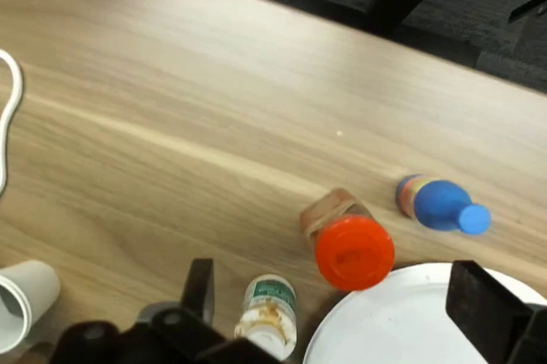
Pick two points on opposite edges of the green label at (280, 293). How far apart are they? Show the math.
True size ≈ 3.2 cm
Edge pixels: (255, 285), (295, 299)
Apparent size = sqrt((295 - 255)^2 + (299 - 285)^2) = 42 px
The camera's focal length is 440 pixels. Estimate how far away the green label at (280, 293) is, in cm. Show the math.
Depth = focal length * true size / apparent size = 440 * 3.2 / 42 = 33.5 cm
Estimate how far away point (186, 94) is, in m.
0.344
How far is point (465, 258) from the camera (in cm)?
34.8
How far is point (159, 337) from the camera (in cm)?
10.9
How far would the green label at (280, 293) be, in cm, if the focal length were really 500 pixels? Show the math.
Depth = focal length * true size / apparent size = 500 * 3.2 / 42 = 38.1 cm
